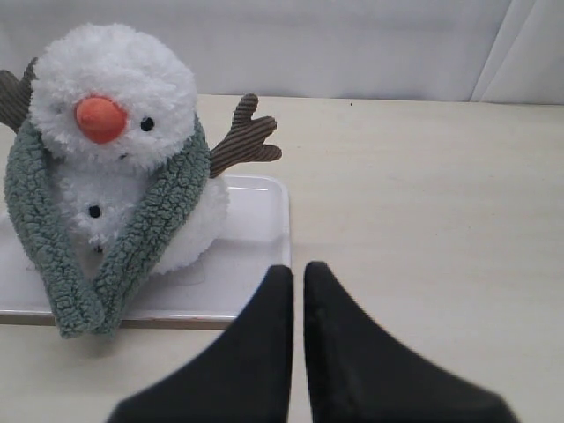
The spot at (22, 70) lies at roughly 26 inches from the camera.
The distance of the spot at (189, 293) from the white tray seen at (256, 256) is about 3 inches.
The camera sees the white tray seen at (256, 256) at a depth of 15 inches.
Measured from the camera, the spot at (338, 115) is 25 inches away.
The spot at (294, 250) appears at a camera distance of 16 inches.
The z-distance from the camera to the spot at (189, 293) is 14 inches.
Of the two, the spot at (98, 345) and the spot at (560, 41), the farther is the spot at (560, 41).
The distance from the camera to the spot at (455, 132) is 24 inches.
